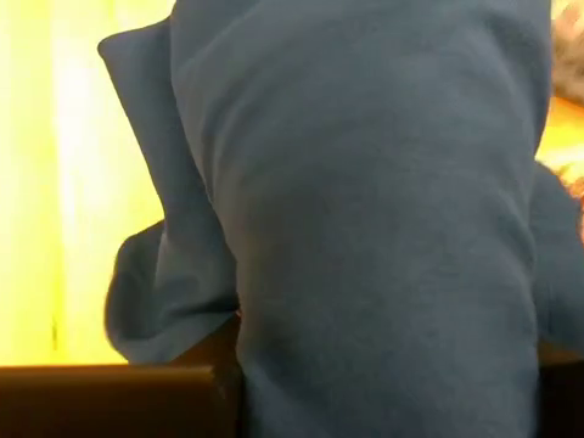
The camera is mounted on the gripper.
Query: Estimate depth: pixel (29, 44). In millimeters, please. Tell me briefly.
Result: 296 mm from the camera.
Query: Need depth of pixel (372, 44) from the camera. In millimeters, please. Tell me briefly.
Result: That's 71 mm.
Query: Pixel (179, 392) nearer to the lens than pixel (522, 144)?
Result: yes
Query: Compute the depth of pixel (451, 112) in camera coordinates. In millimeters, please. Tell me briefly.
Result: I'd say 67 mm.
Query: Can you tell if pixel (337, 281) is more than 50 mm away from the camera?
Result: yes
Query: 36 mm — is pixel (517, 32) closer than that to the camera?
Result: no
Query: Give the 3D distance separating pixel (179, 392) and pixel (517, 32). In millimeters, please. Tell me briefly.
Result: Just about 89 mm.
